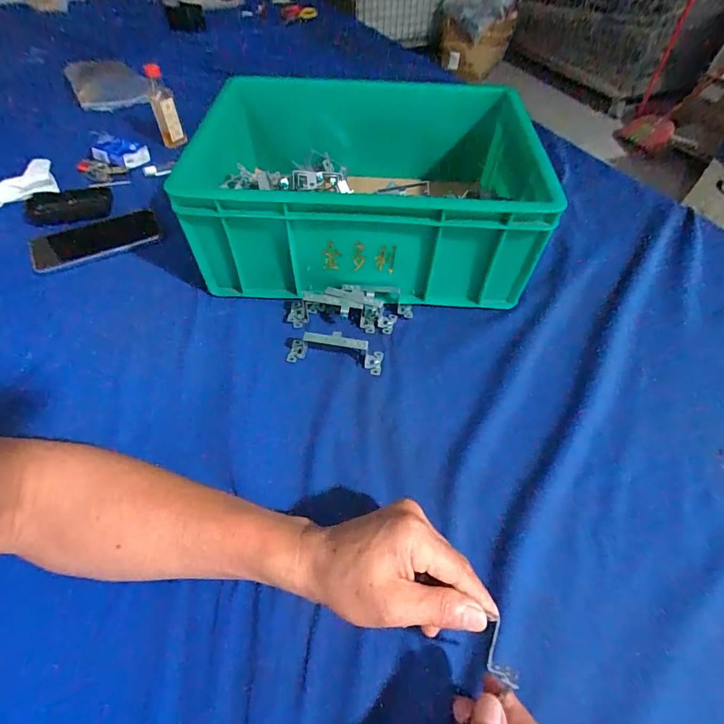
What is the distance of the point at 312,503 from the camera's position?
35.5cm

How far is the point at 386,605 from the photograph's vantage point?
0.250 metres

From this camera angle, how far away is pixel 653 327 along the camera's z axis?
0.491 meters

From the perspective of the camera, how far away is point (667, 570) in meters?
0.329

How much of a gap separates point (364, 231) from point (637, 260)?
40.9cm

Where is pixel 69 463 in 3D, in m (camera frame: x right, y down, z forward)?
(-0.219, 0.076, 0.301)

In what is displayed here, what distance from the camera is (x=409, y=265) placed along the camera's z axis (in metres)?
0.461

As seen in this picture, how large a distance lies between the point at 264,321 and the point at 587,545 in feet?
1.314

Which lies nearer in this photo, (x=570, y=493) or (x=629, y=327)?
(x=570, y=493)

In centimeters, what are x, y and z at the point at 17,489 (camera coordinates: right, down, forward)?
(-23.2, 8.6, 27.1)

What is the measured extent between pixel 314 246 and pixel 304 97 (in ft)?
0.959

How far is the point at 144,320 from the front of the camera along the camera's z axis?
500 mm

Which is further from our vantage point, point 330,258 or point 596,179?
point 596,179

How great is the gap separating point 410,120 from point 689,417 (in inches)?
21.06

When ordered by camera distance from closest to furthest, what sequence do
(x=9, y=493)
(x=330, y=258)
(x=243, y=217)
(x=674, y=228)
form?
(x=9, y=493), (x=243, y=217), (x=330, y=258), (x=674, y=228)

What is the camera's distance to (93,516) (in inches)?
11.23

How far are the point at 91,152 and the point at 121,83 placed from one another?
23.4 cm

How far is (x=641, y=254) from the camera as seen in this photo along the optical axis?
572 mm

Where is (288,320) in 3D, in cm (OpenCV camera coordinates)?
(-8.8, -5.0, 48.0)

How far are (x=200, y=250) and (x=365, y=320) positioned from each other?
0.205 meters

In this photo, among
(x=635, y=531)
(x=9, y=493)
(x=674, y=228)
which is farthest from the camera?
(x=674, y=228)

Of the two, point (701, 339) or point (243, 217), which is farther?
point (701, 339)

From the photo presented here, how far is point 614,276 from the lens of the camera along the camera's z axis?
1.789 ft
